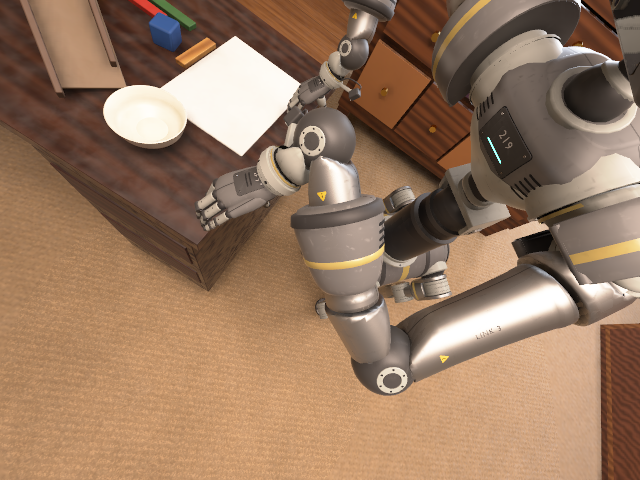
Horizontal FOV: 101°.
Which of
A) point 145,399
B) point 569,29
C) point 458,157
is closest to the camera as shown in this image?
point 569,29

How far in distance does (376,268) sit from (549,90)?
1.066ft

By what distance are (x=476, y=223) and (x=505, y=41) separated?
33.8cm

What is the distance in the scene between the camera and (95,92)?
24.03 inches

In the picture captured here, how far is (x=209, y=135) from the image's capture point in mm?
668

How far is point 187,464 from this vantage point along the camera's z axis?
3.339 ft

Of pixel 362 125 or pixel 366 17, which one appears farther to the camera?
pixel 362 125

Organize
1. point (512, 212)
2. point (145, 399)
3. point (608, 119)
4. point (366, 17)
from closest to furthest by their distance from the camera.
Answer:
1. point (608, 119)
2. point (366, 17)
3. point (145, 399)
4. point (512, 212)

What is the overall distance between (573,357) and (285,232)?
7.164 feet

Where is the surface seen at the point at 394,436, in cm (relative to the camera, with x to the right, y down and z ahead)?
(36.5, 96.3, 129.6)

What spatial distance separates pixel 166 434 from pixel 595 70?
4.941 feet

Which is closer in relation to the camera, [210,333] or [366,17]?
[366,17]

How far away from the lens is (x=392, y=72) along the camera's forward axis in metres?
1.347

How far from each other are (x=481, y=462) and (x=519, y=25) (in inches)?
74.13

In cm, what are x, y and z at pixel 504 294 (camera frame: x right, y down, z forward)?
(23.8, 7.0, 34.2)

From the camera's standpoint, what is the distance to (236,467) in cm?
106.2

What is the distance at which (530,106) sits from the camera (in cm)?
35.4

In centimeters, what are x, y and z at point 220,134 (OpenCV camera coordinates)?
(-25.3, -26.8, 67.3)

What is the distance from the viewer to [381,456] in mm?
1247

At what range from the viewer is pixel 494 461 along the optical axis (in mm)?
1418

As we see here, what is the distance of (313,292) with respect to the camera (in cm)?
140.1

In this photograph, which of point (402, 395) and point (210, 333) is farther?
point (402, 395)

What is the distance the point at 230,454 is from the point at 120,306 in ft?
2.488
